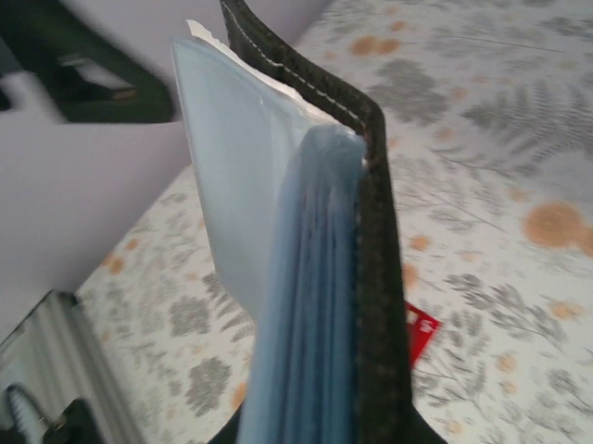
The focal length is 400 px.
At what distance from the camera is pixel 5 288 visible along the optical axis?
24.15 inches

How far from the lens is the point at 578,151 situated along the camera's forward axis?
0.358m

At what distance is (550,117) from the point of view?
38.5 centimetres

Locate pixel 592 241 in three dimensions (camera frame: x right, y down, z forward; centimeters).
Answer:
(25.3, 1.7, 32.0)

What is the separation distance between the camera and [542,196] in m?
0.356

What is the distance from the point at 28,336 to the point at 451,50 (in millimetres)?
736

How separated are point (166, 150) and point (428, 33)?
42.7cm

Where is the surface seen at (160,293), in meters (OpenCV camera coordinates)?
(-0.179, 0.096, 0.540)

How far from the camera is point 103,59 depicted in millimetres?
136

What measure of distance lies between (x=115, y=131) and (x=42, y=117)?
90mm

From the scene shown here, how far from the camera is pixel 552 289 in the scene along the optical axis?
31.9 cm

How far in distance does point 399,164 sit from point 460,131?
7.5 centimetres

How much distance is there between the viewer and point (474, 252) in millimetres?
364

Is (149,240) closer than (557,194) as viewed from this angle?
No

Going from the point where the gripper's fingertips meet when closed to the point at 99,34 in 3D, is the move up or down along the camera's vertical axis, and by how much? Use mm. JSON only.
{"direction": "up", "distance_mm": 97}

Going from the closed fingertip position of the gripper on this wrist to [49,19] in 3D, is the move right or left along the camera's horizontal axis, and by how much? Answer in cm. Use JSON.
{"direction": "left", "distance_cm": 8.8}

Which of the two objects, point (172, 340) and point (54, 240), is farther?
point (54, 240)

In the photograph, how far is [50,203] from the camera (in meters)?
0.589

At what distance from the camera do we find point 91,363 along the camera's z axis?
0.547 metres

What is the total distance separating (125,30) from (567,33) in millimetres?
535

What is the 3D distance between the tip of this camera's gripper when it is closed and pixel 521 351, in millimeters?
289

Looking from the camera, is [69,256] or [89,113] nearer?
[89,113]

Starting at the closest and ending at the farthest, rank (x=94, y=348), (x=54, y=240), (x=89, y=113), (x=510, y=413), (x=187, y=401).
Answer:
(x=89, y=113) → (x=510, y=413) → (x=187, y=401) → (x=94, y=348) → (x=54, y=240)

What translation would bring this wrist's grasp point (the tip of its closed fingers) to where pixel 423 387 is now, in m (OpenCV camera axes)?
(0.102, 0.109, 0.242)

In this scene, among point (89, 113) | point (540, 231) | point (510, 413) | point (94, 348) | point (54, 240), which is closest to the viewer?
point (89, 113)

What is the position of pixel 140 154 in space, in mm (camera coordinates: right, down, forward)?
(-239, -103, 630)

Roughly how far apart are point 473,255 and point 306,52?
0.421 m
